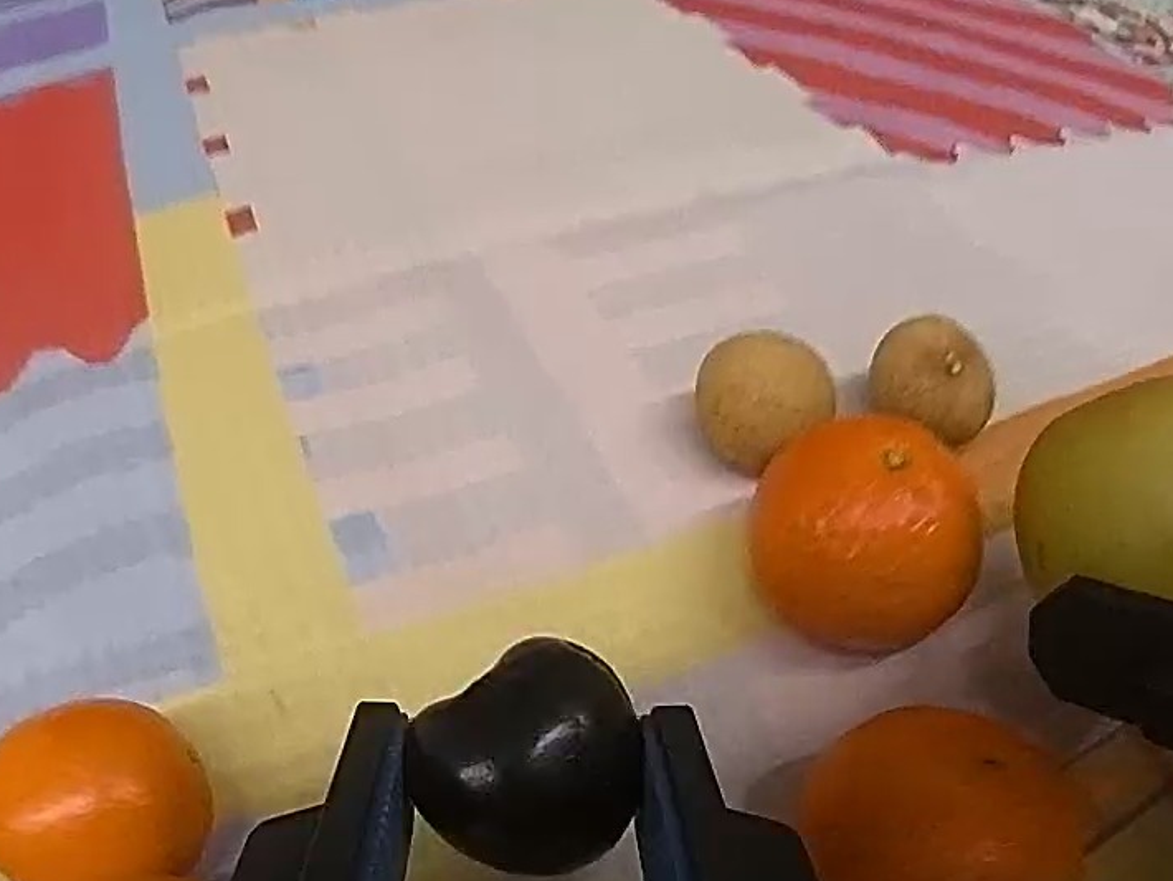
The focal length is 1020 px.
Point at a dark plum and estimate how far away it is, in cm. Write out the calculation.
Location: (527, 780)
Endpoints: (439, 835), (631, 700)
Size in the image = sqrt((631 - 439)**2 + (835 - 700)**2) = 235 px
Real size ~ 2.7 cm
Depth = focal length * real size / size in the image = 1020 * 2.7 / 235 = 11.7 cm
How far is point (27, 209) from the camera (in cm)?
26.6
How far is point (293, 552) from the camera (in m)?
0.18
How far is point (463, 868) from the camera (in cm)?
14.2
